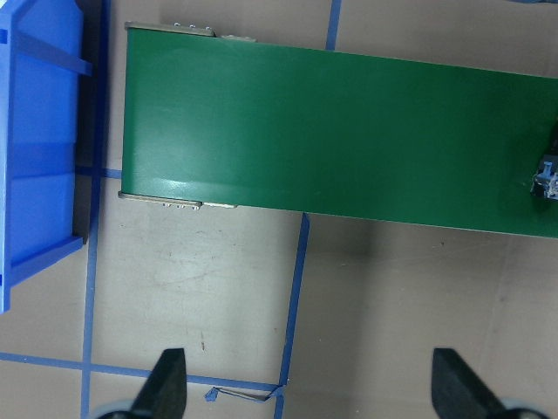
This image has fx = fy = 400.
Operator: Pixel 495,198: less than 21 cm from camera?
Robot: No.
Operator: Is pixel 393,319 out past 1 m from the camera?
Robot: No.
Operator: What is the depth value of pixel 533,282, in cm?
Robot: Looks like 47.6 cm.
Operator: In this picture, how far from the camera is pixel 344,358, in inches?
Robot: About 19.3 in.
